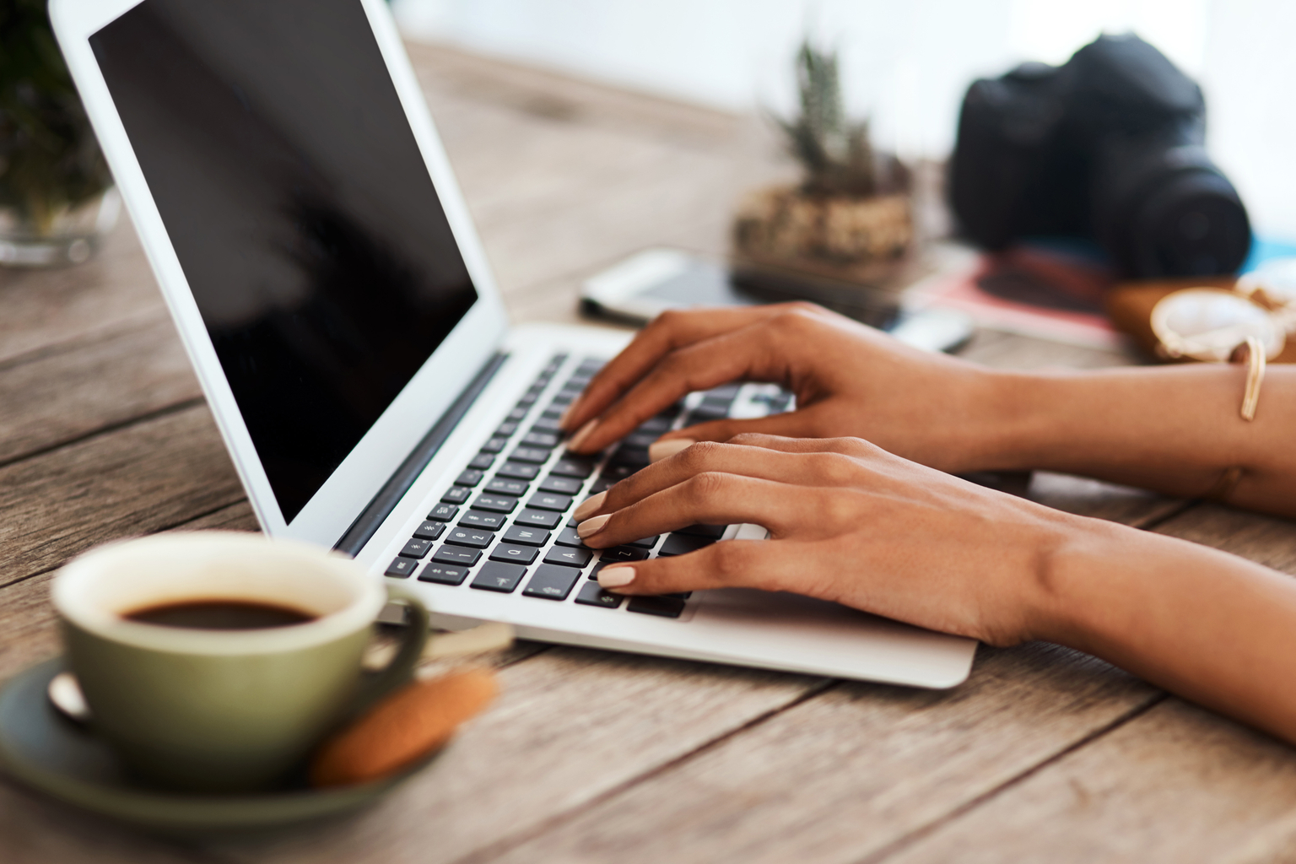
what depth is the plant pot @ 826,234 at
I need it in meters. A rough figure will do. 0.90 m
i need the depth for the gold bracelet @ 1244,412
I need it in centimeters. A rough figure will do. 67 cm
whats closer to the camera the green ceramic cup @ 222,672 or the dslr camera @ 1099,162 the green ceramic cup
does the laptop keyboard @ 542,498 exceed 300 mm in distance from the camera yes
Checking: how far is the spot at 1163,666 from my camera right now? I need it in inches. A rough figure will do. 22 in
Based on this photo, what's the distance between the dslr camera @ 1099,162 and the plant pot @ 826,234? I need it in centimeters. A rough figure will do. 14 cm
